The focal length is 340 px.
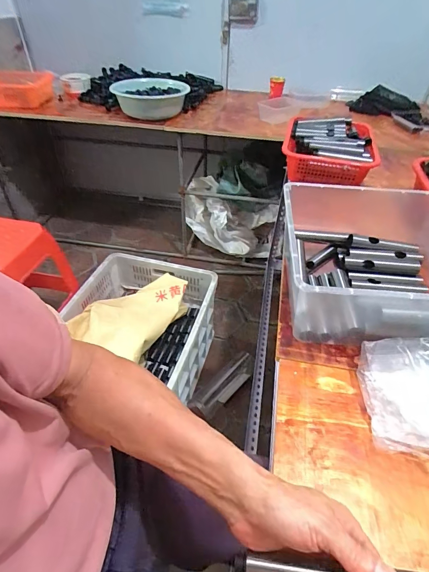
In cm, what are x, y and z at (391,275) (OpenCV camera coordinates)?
(33.7, -2.1, 65.1)

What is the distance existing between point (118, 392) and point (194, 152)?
5.781 ft

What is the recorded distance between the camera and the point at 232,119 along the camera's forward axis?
133.8 centimetres

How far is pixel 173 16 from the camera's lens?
63.52 inches

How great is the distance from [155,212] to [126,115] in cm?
82.6

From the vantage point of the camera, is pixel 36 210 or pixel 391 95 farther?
pixel 36 210

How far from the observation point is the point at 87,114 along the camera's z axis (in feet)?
4.513

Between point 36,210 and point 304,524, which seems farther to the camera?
point 36,210

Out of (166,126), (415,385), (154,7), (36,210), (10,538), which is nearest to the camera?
(10,538)

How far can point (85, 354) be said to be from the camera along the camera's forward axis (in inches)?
14.99

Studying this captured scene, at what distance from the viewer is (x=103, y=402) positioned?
1.195 feet

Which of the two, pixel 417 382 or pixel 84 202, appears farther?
pixel 84 202

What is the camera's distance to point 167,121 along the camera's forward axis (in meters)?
1.306

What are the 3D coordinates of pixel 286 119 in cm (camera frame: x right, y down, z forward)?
(28.8, -66.3, 136.1)

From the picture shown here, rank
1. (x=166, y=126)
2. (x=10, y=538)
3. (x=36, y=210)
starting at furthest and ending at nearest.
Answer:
(x=36, y=210), (x=166, y=126), (x=10, y=538)

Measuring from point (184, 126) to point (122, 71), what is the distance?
0.532 metres

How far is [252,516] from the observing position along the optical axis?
0.948 feet

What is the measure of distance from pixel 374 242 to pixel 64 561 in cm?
66.9

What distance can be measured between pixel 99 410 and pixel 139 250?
1.482 metres

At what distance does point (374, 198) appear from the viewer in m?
0.890

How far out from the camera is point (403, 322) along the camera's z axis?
19.92 inches

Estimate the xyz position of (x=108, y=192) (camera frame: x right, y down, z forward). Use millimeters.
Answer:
(-658, -582, 2121)

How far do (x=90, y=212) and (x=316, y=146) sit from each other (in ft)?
4.744
